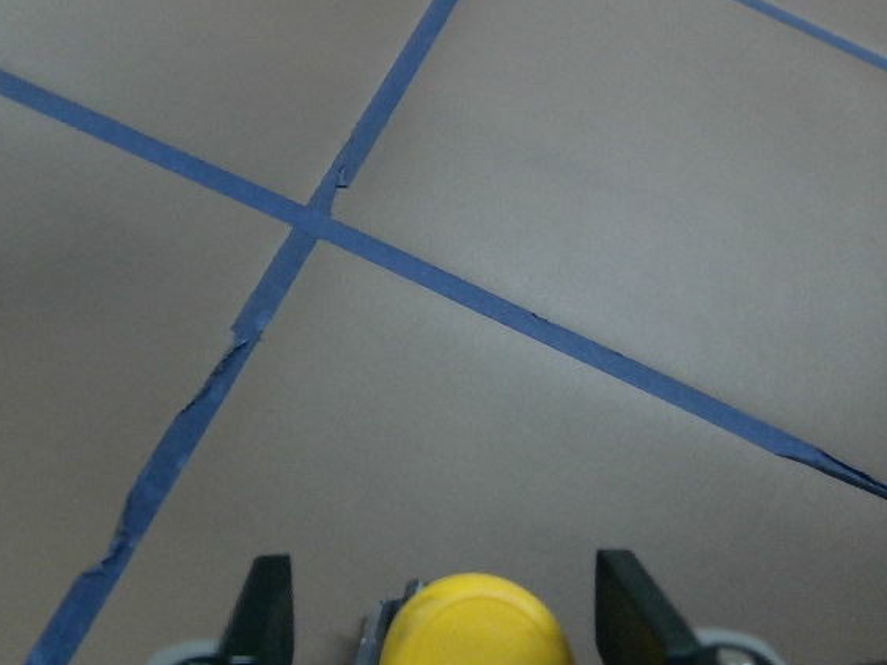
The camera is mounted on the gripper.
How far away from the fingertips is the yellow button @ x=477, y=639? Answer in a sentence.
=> The straight-line distance between the gripper tips and the yellow button @ x=477, y=639 is 26 mm.
